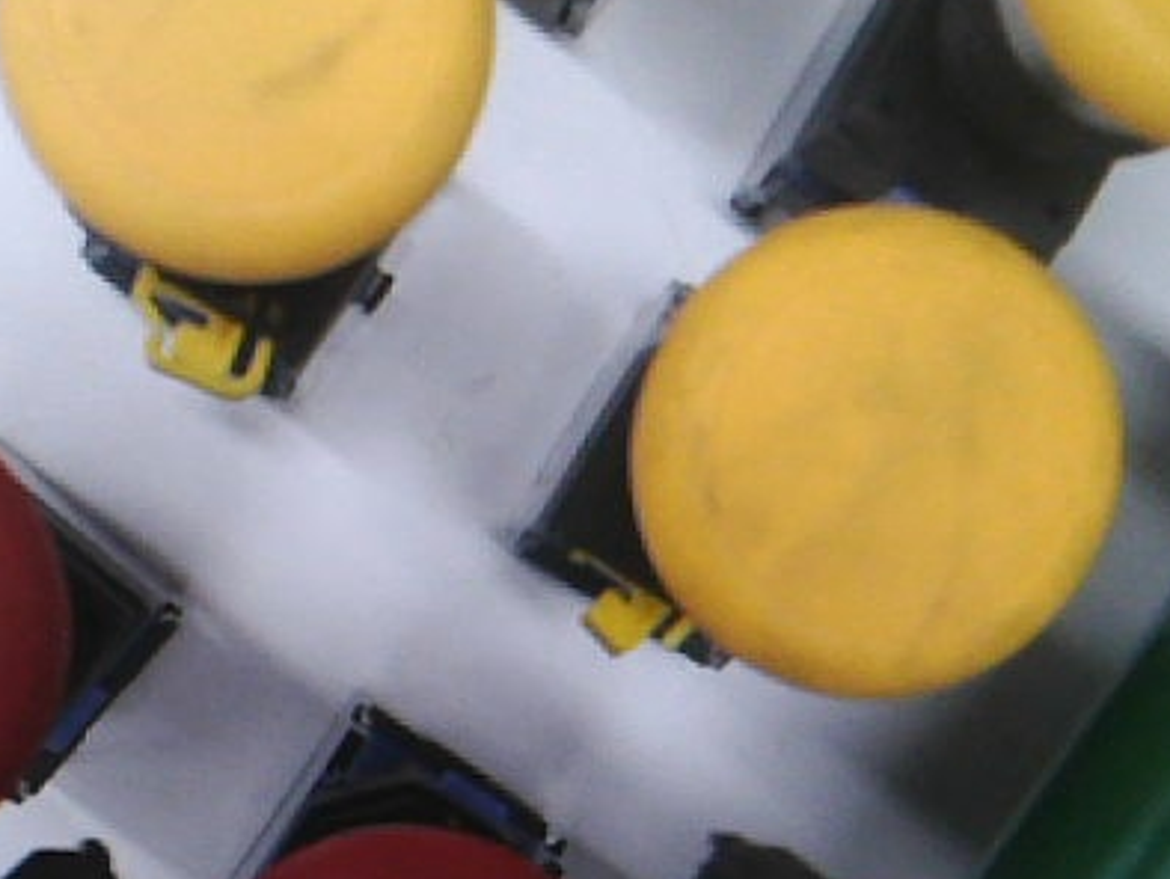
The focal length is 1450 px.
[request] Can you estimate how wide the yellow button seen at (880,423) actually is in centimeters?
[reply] About 3.7 cm.
